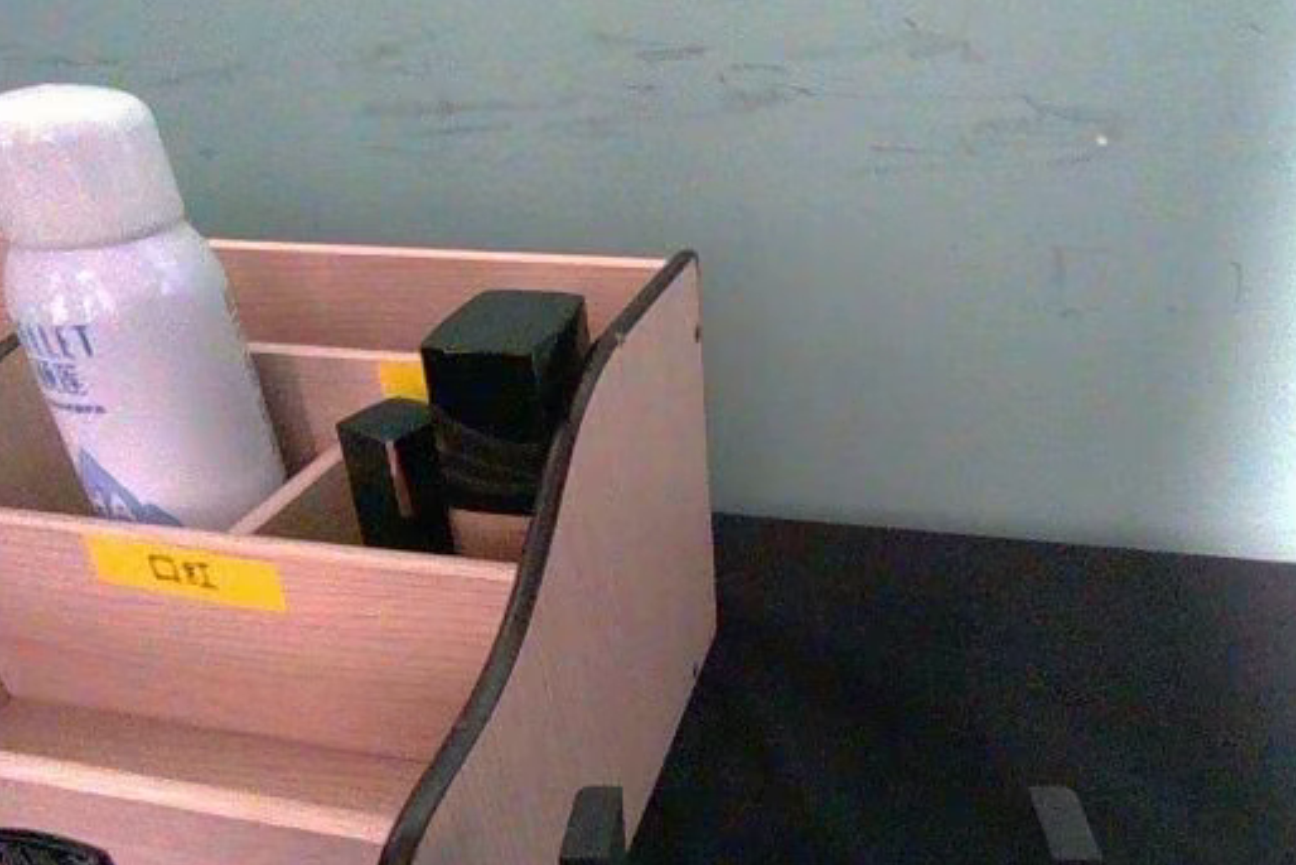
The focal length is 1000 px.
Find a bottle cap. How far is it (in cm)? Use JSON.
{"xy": [74, 175], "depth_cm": 20.1}
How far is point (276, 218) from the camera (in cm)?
40.9
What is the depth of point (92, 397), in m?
0.22
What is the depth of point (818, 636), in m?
0.35
